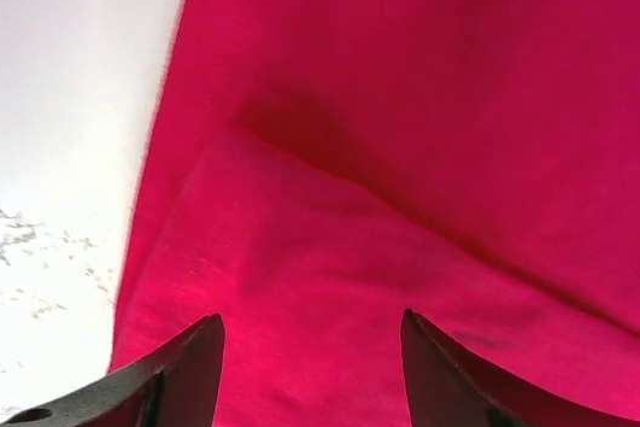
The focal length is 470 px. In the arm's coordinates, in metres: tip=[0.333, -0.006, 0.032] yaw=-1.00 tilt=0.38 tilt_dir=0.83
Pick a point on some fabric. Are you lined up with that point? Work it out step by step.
Fabric: pixel (463, 151)
Where the gripper would land: (317, 292)
Offset right in the image ≈ 0.043 m
Offset up in the image ≈ 0.051 m
Image right, in the arm's axes = (cos(yaw), sin(yaw)) = (cos(-1.00), sin(-1.00)) = (0.540, -0.841)
Image up, in the arm's axes = (-sin(yaw), cos(yaw)) = (0.841, 0.540)
Move = offset right · image right + offset up · image up = 0.043 · (0.540, -0.841) + 0.051 · (0.841, 0.540) = (0.066, -0.009) m
Goal = tip + move = (0.333, -0.006) + (0.066, -0.009) = (0.399, -0.015) m
Length of the move = √(0.066² + (-0.009)²) = 0.067 m
Lined up (within 0.02 m)? 0.067 ≥ 0.02, so no
